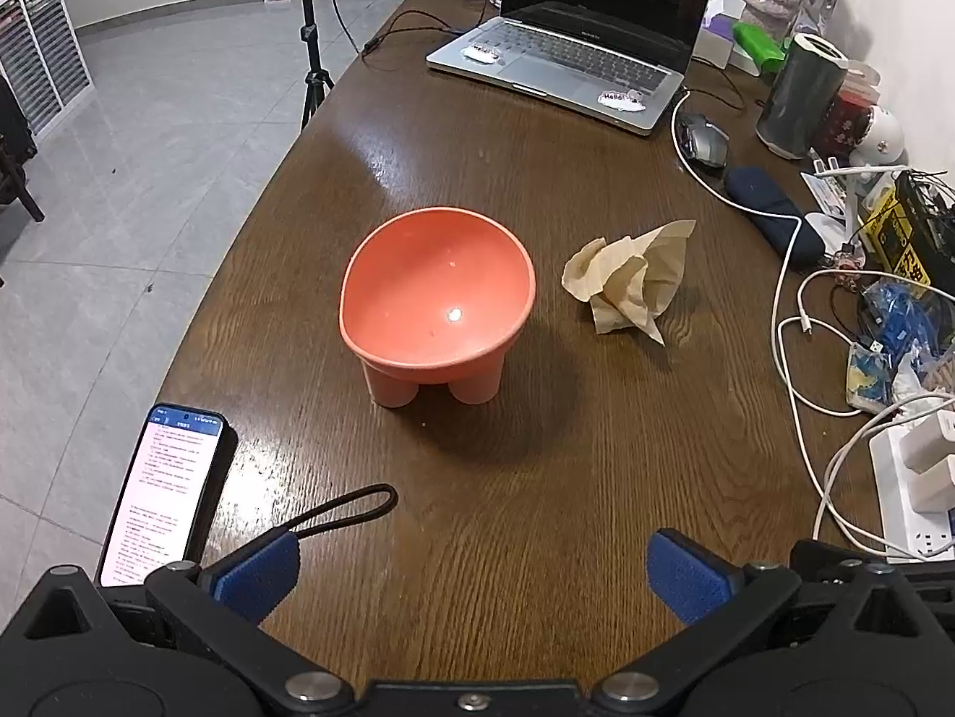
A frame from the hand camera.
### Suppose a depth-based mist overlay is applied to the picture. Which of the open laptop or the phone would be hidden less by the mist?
The phone.

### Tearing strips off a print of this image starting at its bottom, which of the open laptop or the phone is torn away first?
The phone.

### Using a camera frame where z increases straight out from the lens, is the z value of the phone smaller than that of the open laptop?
Yes.

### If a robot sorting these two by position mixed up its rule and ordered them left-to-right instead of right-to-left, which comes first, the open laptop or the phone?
The phone.

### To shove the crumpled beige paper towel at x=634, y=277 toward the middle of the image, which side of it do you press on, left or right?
Right.

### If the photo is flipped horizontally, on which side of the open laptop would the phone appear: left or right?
Right.

